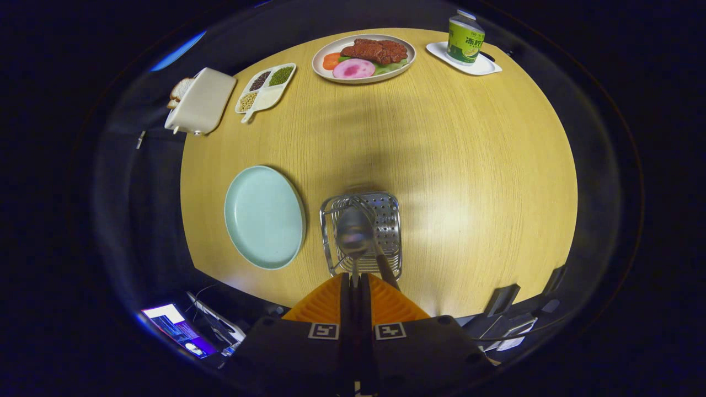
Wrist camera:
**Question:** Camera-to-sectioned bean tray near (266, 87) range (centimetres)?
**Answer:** About 28.2 centimeters.

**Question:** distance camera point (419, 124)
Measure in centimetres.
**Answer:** About 23.3 centimeters.

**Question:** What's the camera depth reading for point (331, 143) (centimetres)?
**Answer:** About 26.7 centimeters.

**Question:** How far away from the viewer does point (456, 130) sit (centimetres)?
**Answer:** About 21.8 centimeters.

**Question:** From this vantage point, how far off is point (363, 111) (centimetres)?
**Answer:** About 25.0 centimeters.

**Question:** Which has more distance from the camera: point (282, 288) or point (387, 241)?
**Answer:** Point (282, 288).

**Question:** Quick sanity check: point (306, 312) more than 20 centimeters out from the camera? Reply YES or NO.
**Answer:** NO.

